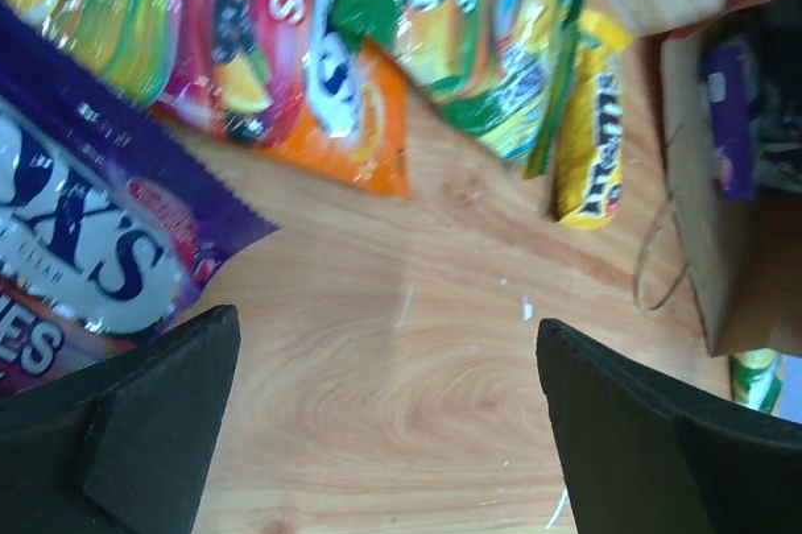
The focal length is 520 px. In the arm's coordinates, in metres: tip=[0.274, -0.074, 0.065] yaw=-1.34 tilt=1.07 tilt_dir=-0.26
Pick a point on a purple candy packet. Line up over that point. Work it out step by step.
Purple candy packet: at (50, 267)
Spot straight below the gripper: (288, 307)
Gap right in the image ≈ -0.080 m
Gap up in the image ≈ 0.015 m
Image right, in the arm's axes = (cos(yaw), sin(yaw)) = (cos(-1.34), sin(-1.34)) = (0.229, -0.973)
Image up, in the arm's axes = (-sin(yaw), cos(yaw)) = (0.973, 0.229)
Move = gap right · image right + gap up · image up = -0.080 · (0.229, -0.973) + 0.015 · (0.973, 0.229) = (-0.004, 0.081) m
Target = tip + move = (0.274, -0.074) + (-0.004, 0.081) = (0.270, 0.007) m
Distance to move = √((-0.004)² + 0.081²) = 0.081 m
Lined up already (within 0.02 m)? 0.081 ≥ 0.02, so no
